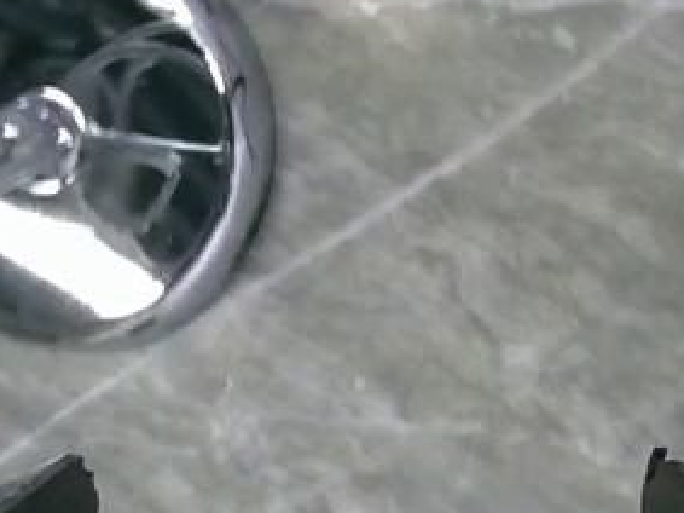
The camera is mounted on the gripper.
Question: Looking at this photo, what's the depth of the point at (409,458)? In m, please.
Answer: It's about 0.337 metres away.

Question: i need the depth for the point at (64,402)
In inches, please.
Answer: The point at (64,402) sits about 14.2 inches away.

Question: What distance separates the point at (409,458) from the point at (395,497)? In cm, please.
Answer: That's roughly 1.6 centimetres.

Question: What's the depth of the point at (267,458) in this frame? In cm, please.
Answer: Around 34.8 centimetres.

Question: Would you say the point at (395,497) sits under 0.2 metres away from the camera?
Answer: no

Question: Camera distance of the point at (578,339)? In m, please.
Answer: Looks like 0.323 metres.

